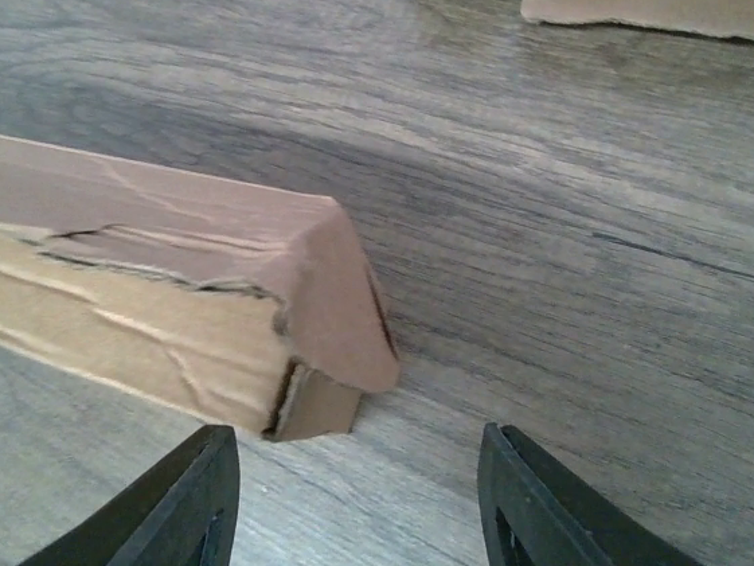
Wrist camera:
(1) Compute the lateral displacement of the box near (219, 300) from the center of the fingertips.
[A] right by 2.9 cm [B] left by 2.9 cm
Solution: [B]
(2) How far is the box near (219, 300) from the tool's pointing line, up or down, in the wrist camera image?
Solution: Up by 1.9 cm.
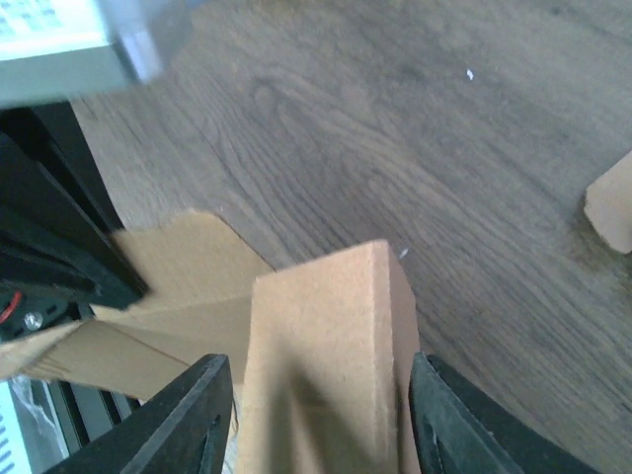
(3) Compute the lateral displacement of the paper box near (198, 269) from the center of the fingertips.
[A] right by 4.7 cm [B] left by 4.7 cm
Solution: [B]
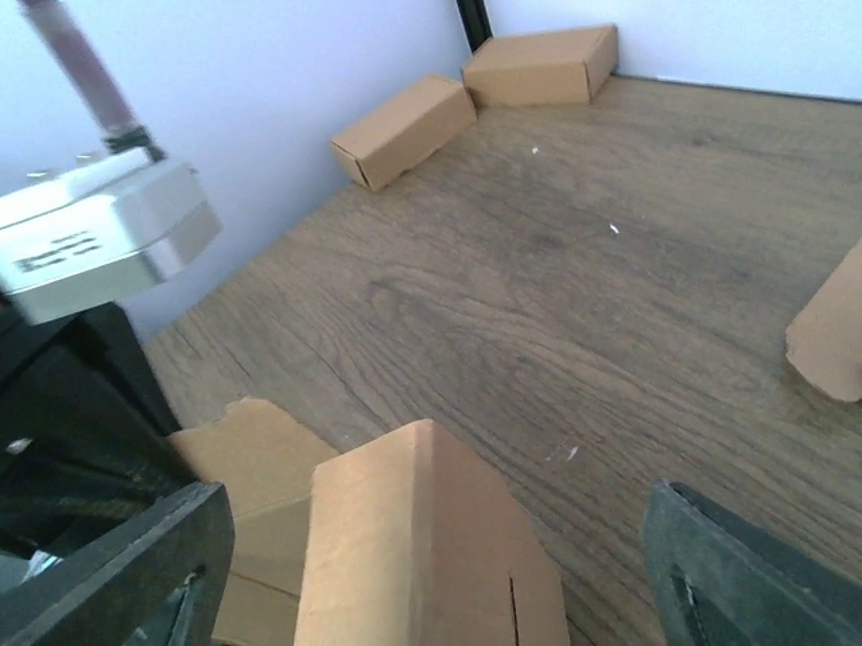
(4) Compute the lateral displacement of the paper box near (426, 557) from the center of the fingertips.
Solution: Left by 0.2 cm.
